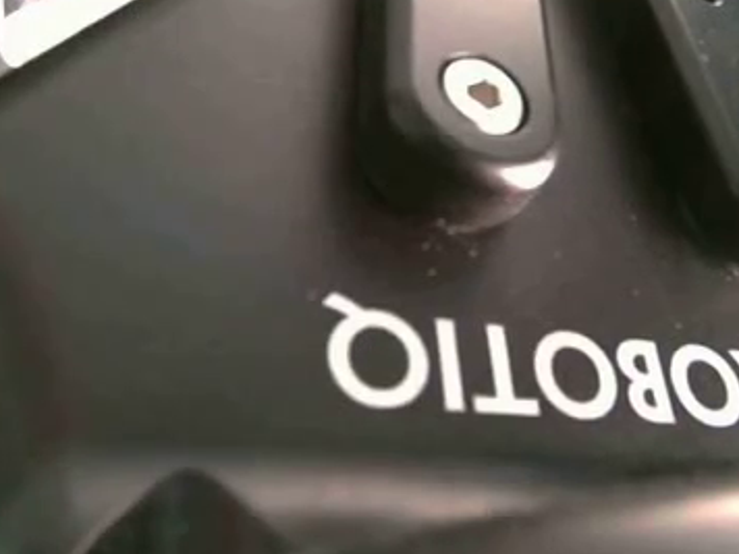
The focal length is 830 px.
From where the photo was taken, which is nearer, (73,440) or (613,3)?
(73,440)

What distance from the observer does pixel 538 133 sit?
0.195 feet

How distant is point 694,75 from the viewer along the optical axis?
70mm

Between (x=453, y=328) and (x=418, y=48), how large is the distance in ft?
0.069

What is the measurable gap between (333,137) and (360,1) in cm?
1.6

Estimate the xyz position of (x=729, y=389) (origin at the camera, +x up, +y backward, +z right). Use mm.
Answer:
(-9, -61, 27)

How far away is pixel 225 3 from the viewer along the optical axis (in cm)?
6.6

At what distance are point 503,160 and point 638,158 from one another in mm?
20

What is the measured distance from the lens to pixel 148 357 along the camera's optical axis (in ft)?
0.163

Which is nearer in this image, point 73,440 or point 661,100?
point 73,440

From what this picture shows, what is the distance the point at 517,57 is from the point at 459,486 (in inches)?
1.30

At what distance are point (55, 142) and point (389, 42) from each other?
0.024m

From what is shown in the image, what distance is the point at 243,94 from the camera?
0.203ft

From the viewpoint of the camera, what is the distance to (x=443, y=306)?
57mm

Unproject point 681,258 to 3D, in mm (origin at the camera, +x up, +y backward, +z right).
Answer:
(1, -66, 26)

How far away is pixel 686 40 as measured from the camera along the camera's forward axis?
0.072 meters

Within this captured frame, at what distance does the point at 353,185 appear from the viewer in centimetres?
6.0

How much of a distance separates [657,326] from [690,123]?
0.064 ft

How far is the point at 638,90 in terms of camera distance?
2.96 inches

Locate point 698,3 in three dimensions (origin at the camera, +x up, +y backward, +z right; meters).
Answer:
(0.027, -0.076, 0.032)

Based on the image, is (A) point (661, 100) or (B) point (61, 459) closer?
(B) point (61, 459)
